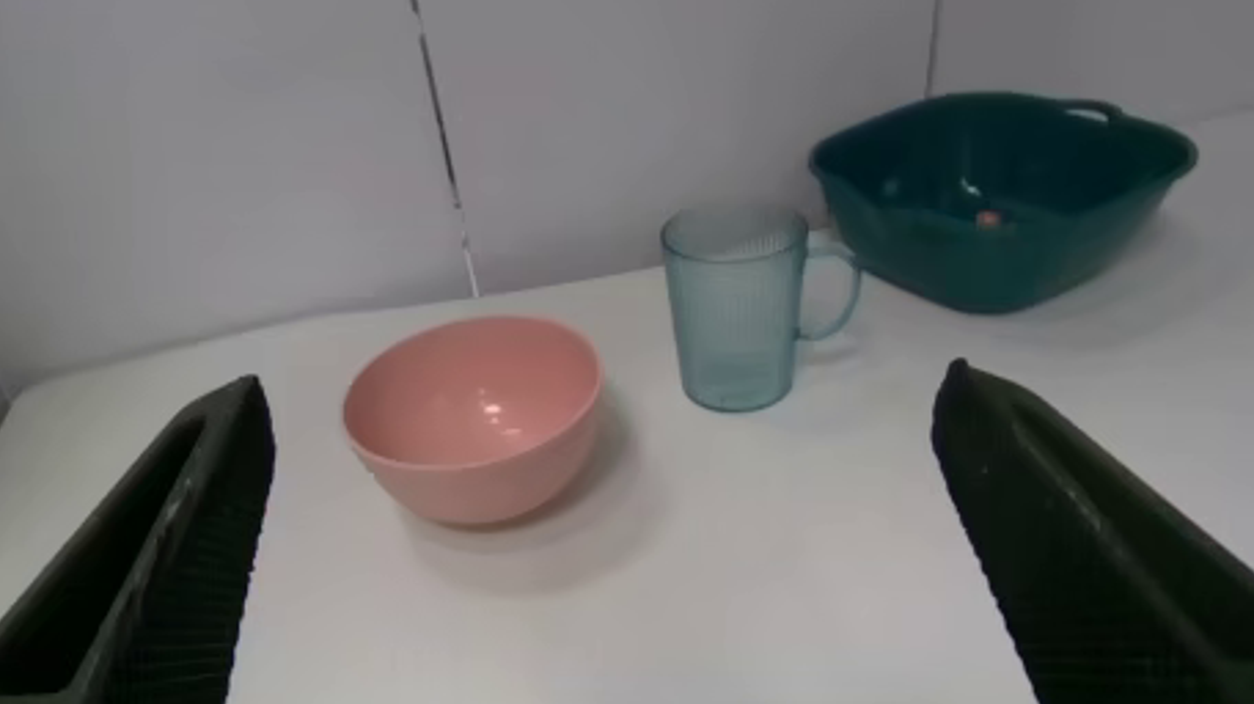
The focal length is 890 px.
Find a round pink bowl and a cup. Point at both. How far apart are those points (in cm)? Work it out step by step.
Round pink bowl: pixel (474, 400), depth ≈ 55.9 cm
Cup: pixel (730, 317), depth ≈ 51.1 cm
Offset in the image plane ≈ 15.7 cm
Depth offset = 55.9 − 51.1 = 4.8 cm
Straight-line distance = √(offset in the image plane² + depth offset²) = √(15.7² + 4.8²) = 16.4 cm
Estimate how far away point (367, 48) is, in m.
0.644
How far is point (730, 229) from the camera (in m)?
0.551
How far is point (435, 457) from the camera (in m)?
0.540
